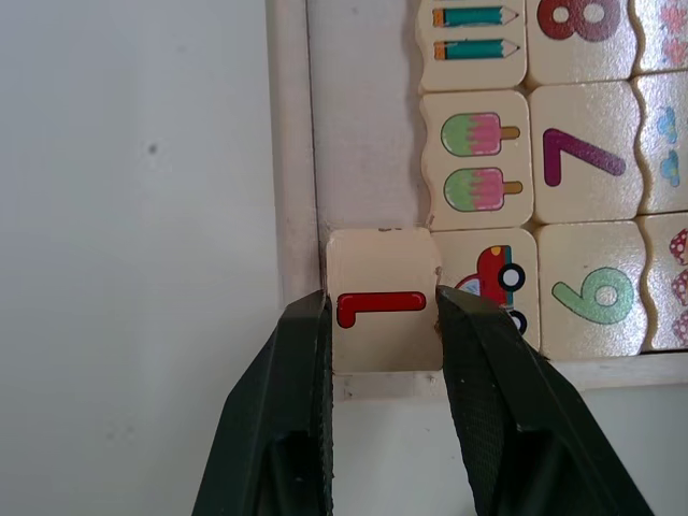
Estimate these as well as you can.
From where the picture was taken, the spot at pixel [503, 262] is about 10.9 centimeters away.
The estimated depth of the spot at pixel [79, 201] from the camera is 11.4 centimeters.
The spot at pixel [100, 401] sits 11.6 centimeters from the camera.
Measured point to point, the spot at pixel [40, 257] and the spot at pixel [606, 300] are 15.2 centimeters apart.
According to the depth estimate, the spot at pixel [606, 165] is 10.8 centimeters from the camera.
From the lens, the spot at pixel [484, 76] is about 10.8 centimeters away.
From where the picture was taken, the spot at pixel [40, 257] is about 11.4 centimeters away.
